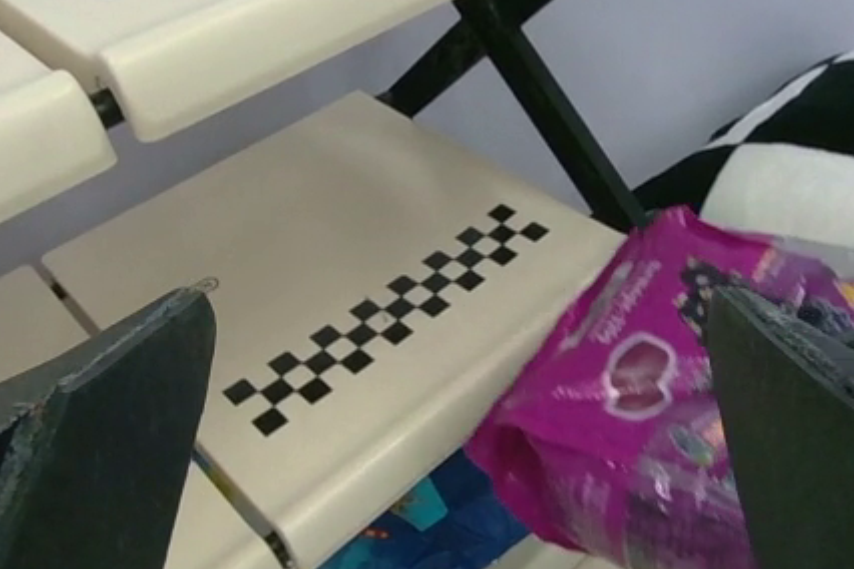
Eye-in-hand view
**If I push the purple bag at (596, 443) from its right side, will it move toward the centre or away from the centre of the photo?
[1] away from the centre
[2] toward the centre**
[2] toward the centre

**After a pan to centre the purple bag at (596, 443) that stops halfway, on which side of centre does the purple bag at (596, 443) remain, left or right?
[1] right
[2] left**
[1] right

